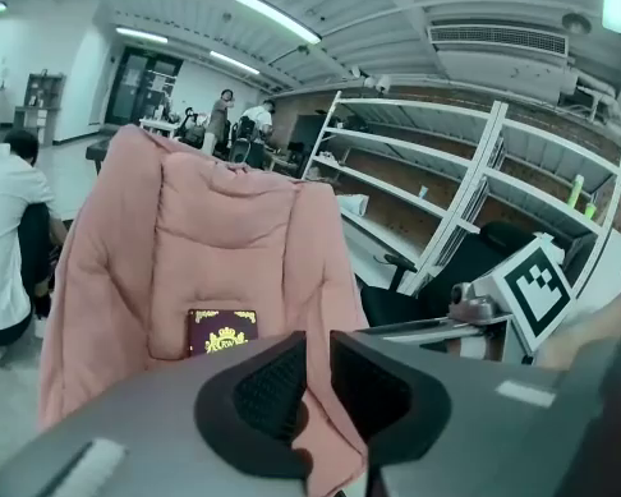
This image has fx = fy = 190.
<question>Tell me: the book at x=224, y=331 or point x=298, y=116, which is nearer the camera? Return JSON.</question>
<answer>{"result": "book at x=224, y=331"}</answer>
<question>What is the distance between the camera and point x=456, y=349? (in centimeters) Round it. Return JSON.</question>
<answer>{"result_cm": 12}</answer>
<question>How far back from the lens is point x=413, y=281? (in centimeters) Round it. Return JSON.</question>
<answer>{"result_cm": 150}</answer>
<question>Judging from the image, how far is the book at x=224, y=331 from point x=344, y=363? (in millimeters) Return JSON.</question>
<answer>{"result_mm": 404}</answer>
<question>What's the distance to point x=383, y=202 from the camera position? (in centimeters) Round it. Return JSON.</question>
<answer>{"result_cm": 243}</answer>
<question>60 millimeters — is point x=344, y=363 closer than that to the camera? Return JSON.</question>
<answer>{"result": false}</answer>
